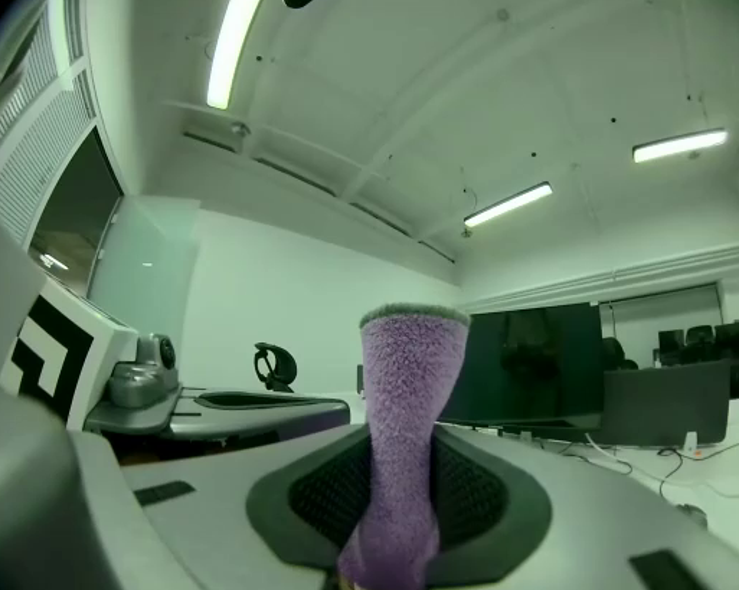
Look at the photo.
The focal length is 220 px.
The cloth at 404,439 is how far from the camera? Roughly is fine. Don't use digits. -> eight centimetres
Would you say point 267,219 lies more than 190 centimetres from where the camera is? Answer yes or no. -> yes
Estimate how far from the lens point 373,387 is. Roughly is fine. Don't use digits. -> ten centimetres
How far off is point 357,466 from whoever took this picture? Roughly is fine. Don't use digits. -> eight centimetres
